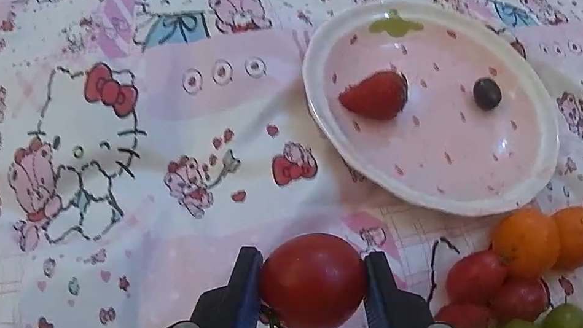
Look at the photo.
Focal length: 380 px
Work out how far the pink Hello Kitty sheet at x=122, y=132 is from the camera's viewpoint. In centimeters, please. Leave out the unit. 22.1
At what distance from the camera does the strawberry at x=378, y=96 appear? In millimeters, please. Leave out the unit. 248
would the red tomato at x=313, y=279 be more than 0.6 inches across yes
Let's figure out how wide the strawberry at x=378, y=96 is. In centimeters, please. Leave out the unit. 4.2
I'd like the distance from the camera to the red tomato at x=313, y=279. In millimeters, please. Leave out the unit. 105
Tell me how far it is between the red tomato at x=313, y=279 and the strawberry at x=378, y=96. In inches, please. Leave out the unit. 6.6
